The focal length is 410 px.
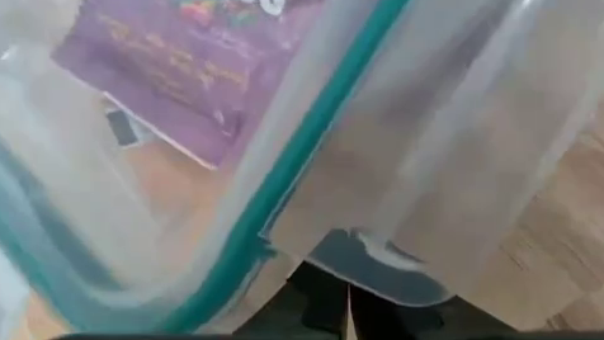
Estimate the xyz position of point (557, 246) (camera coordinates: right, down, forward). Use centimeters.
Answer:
(6.4, 1.9, 10.1)

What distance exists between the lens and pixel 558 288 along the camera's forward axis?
99mm

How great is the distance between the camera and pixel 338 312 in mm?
63

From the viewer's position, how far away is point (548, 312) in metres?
0.099

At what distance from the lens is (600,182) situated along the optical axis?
0.101m

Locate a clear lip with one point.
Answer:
(376, 269)

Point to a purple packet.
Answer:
(199, 36)

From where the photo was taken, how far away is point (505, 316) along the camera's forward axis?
102 mm

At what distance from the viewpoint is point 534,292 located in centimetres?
10.1

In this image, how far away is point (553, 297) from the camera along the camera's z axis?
9.9 cm

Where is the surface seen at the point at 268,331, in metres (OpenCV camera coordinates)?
(-0.005, 0.023, 0.057)

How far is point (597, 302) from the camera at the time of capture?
0.312 ft
